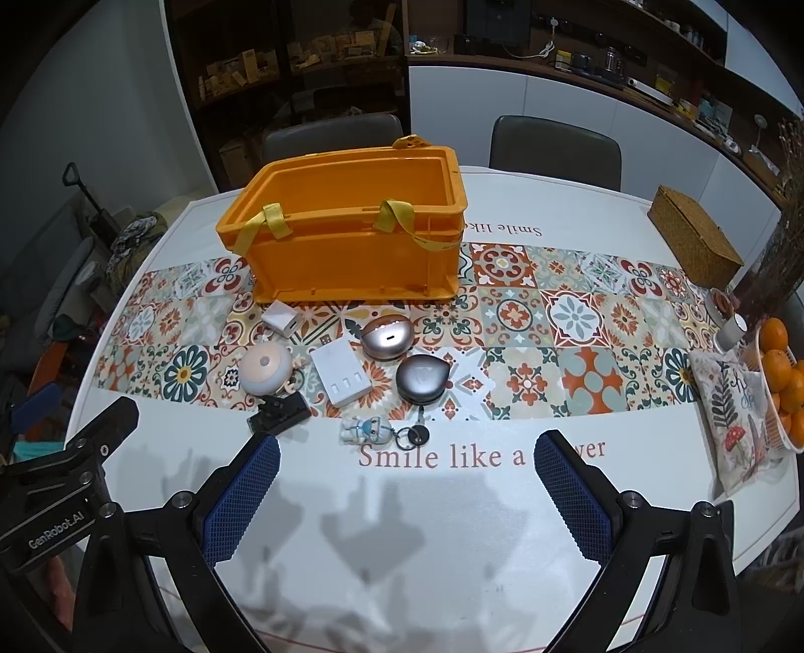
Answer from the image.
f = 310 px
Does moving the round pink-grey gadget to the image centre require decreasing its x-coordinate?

No.

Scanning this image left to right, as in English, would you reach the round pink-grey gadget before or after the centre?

Before.

